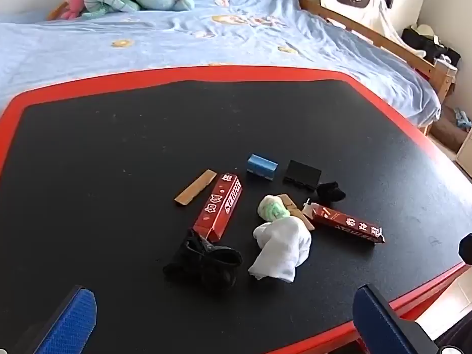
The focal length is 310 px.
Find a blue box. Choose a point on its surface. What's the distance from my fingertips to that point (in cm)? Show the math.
Where the fingertips would meet: at (223, 285), depth ≈ 13.1 cm
Blue box: at (261, 165), depth ≈ 33.8 cm
Ahead = object depth - fingertip depth = 33.8 - 13.1 = 20.7 cm
Right of the fingertips ≈ 4.1 cm
Down from the fingertips ≈ -7.7 cm
Distance = sqrt(ahead^2 + right^2 + down^2) = sqrt(20.7^2 + 4.1^2 + (-7.7)^2) = 22.5 cm
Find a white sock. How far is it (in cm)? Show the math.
Position in the image: (279, 249)
Opposite edges: (276, 278), (284, 216)
Size in the image = sqrt((284 - 276)^2 + (278 - 216)^2) = 63 px
True size ≈ 5.2 cm
Distance from the camera = focal length * true size / size in the image = 310 * 5.2 / 63 = 25.6 cm
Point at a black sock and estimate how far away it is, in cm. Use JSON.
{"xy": [203, 261], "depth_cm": 23.5}
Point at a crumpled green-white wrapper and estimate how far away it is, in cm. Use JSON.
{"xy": [271, 208], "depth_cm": 29.7}
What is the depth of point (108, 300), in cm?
23.1
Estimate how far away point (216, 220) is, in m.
0.283
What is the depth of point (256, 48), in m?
0.871
